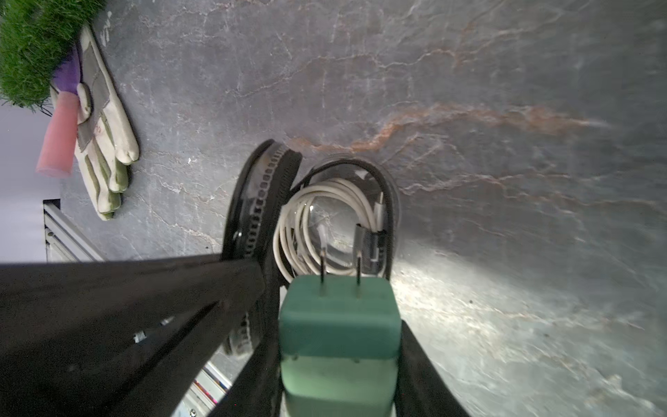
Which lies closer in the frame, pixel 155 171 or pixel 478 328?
pixel 478 328

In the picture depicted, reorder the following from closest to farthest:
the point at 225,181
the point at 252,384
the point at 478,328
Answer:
the point at 252,384 < the point at 478,328 < the point at 225,181

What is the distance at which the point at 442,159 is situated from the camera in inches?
5.22

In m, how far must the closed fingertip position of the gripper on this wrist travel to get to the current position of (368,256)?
0.058

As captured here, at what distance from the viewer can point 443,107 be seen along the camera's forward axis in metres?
0.129

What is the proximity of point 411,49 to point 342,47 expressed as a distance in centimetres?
4.4

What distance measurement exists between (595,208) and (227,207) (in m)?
0.244

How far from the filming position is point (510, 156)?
0.390ft

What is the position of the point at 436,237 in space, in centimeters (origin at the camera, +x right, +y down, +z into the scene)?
(6.1, 1.9, 13.9)

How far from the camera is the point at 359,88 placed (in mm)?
148

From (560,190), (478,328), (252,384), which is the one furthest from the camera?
(478,328)

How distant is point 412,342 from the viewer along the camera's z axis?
0.080m

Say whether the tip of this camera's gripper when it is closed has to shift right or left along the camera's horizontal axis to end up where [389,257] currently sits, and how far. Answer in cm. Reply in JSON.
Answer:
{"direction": "right", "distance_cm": 3.4}

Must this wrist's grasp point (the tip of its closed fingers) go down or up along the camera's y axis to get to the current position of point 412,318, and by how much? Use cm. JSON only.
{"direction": "down", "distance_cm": 2.0}

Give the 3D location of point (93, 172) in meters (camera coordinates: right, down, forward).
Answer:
(-0.315, -0.036, 0.304)

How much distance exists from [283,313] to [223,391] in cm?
26.1

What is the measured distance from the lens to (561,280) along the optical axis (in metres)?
0.117

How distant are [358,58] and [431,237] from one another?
11.2 cm

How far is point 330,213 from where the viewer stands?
0.169 m

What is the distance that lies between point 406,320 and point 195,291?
0.428 ft

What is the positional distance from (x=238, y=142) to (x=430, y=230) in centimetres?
16.3

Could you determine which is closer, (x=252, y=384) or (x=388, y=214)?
(x=252, y=384)

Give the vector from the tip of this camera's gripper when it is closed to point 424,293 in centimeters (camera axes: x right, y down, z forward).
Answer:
(5.6, 0.3, 5.1)

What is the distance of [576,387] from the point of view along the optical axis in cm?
11.9

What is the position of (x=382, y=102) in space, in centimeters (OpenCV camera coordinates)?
(2.9, -5.7, 14.3)

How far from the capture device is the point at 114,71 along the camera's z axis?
0.883 feet

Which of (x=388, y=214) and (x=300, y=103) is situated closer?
(x=388, y=214)
